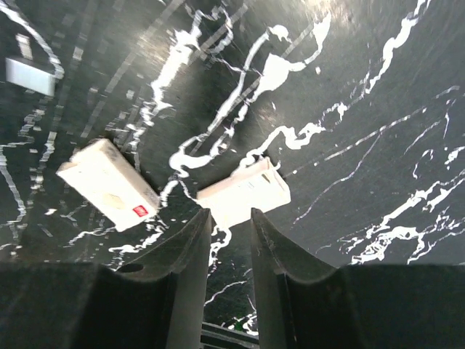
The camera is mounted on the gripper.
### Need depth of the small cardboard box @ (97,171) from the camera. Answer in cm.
16.2 cm or so.

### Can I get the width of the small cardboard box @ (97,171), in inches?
Best guess: 1.3 in.

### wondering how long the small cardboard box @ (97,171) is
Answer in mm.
around 57 mm

